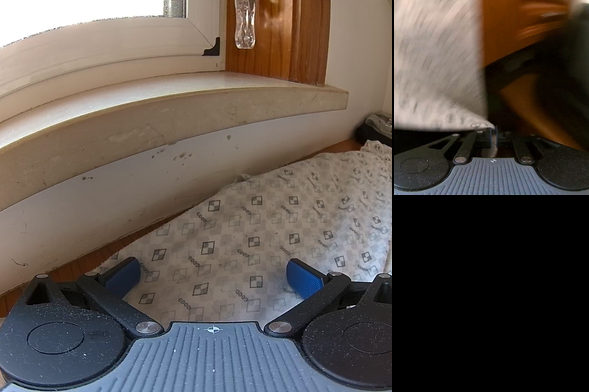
Input: What's the depth of the wall located at 118,199 in this frame? Answer in a sentence.
Output: It's about 6.5 inches away.
Input: Using depth, how far is the surface at 157,119 from the garment located at 284,229? Tell me briefly.
Output: Approximately 4.9 inches.
Input: Could you estimate how far the garment located at 284,229 is from the camera? Tell me briefly.
Output: 6.6 inches or so.
Input: Calculate the distance from the wall located at 118,199 to the surface at 292,192. Tell me briefly.
Output: roughly 5.8 inches
Input: Judging by depth only, is the surface at 361,39 nearer to the viewer than the surface at 157,119? Reply YES or NO.
Output: NO
Input: Which is at a greater distance from the camera, the surface at 94,42 or the surface at 279,296? Answer in a sentence.
Output: The surface at 94,42 sits farther back.
Input: Please compare the surface at 374,172 and the surface at 292,192 and say which is nearer to the camera. Tell me briefly.
Output: Closer: the surface at 292,192
Input: How far does the surface at 57,89 lie from the point of view of this shot? Answer in a sentence.
Output: The surface at 57,89 sits about 6.8 inches away.
